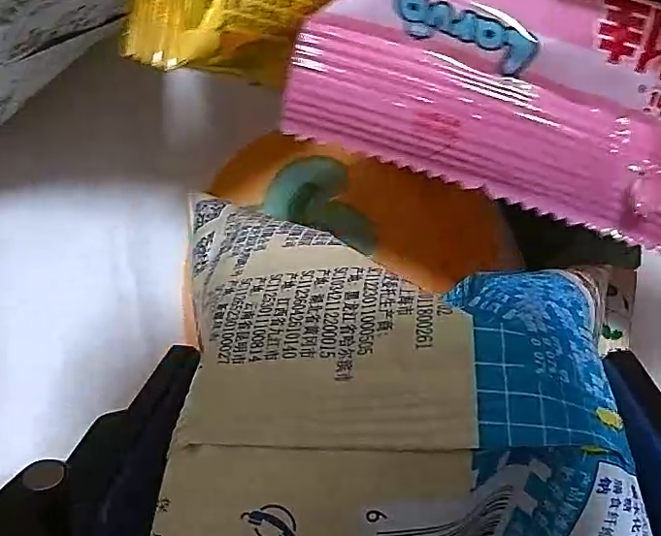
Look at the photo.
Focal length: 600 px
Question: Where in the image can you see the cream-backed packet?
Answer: (366, 482)

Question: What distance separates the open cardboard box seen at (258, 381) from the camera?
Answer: Open cardboard box not visible.

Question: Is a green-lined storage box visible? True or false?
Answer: False.

